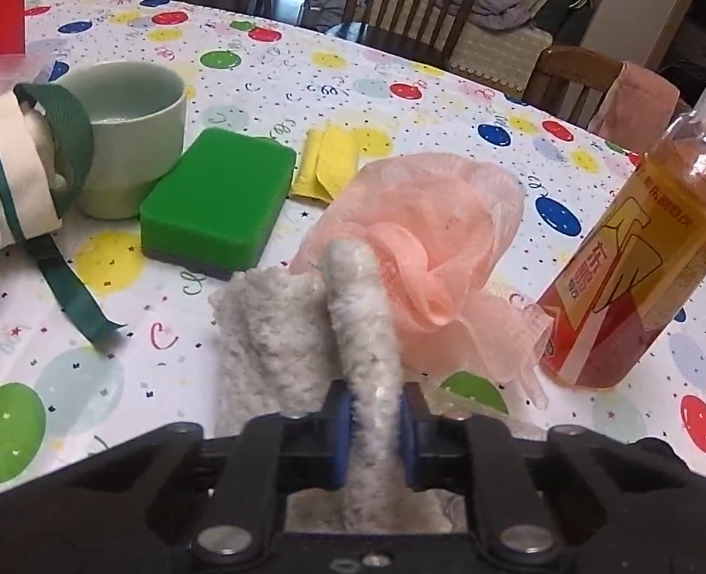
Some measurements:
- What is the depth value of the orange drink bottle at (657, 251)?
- Around 21.3 cm
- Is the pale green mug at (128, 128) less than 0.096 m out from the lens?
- No
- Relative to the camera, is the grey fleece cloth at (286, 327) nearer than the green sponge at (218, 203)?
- Yes
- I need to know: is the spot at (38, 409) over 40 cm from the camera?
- No
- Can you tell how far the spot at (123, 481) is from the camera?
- Around 7.6 cm
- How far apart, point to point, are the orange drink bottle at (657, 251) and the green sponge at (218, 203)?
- Around 23.0 cm
